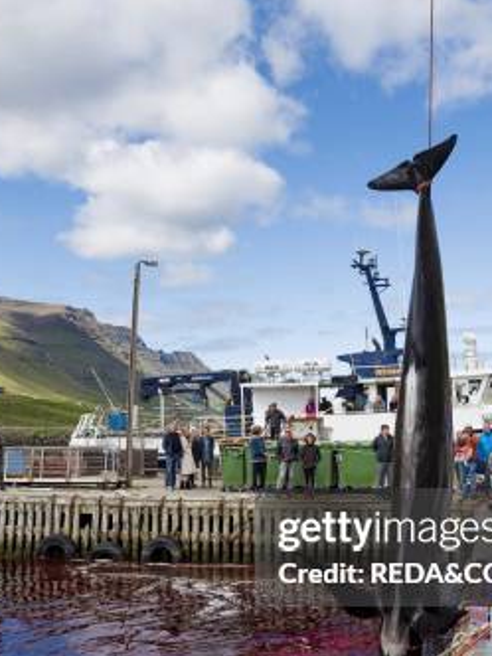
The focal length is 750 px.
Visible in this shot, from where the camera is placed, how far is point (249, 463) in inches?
1012

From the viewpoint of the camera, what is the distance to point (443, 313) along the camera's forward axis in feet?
24.7

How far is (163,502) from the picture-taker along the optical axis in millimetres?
22728

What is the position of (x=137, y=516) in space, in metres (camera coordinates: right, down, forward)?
(-3.27, 5.75, 22.87)

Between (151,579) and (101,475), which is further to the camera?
(101,475)

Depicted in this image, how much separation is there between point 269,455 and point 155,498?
16.1 ft

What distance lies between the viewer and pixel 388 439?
73.3 ft

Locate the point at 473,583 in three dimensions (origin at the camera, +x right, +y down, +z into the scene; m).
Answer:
(3.69, 4.16, 11.83)

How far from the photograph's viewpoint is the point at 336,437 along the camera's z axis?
1153 inches

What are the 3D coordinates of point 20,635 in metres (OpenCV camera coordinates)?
(-4.35, 5.98, 14.72)

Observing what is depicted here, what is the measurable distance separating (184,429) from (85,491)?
4952 millimetres

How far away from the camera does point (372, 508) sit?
18.9m

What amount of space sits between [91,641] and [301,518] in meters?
8.73

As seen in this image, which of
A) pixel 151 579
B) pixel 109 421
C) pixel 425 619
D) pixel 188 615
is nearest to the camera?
pixel 425 619

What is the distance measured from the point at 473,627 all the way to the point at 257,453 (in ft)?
54.9

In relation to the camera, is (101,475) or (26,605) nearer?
(26,605)

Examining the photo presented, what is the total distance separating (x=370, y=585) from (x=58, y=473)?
2582cm

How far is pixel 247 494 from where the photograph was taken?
2295 cm

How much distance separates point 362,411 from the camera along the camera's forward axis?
2996 centimetres

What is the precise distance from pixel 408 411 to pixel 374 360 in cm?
2705

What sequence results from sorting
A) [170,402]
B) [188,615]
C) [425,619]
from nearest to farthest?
[425,619]
[188,615]
[170,402]

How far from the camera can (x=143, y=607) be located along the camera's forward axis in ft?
55.0

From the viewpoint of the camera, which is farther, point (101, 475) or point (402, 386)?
point (101, 475)
